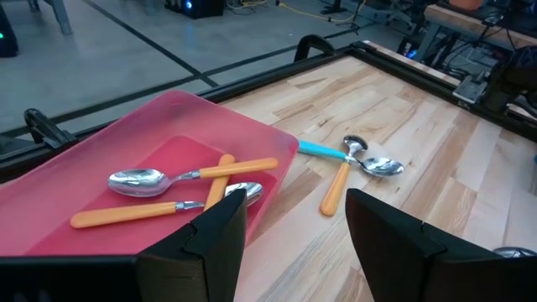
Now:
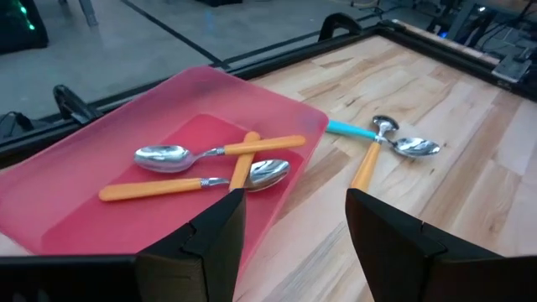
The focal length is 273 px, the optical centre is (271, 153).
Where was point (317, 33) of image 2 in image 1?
[295, 49]
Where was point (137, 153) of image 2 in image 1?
[111, 178]
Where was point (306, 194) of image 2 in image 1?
[279, 215]
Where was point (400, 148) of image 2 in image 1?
[368, 167]
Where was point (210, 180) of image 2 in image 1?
[185, 204]
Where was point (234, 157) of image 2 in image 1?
[209, 180]
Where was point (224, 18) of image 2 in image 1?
[204, 31]
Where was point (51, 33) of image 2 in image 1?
[22, 42]
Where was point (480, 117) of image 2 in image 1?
[442, 135]
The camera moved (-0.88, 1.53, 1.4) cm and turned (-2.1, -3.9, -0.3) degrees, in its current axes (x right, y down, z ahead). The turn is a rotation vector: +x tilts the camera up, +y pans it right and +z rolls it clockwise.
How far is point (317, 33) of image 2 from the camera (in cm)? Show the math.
In image 1: (295, 49)
Lens distortion: small
Corrected for the turn = (295, 49) rotated by (2.1, 3.9, 0.3) degrees = (315, 37)
Parallax in y = 37 - 33 = 4 px, too small to triangulate
Depth by eye ≈ 297.8 cm
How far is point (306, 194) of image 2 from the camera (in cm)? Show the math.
In image 1: (279, 215)
Lens distortion: small
Corrected for the turn = (279, 215) rotated by (2.1, 3.9, 0.3) degrees = (297, 205)
Parallax in y = 205 - 194 = 11 px
Pixels from centre = 205 - 153 = 52 px
Depth = (focal length * move down - pixels from centre * move ahead) / parallax = (273 * 1.53 - 52 * 1.4) / 11 = (417.69 - 72.8) / 11 = 344.89 / 11 = 31.4 cm
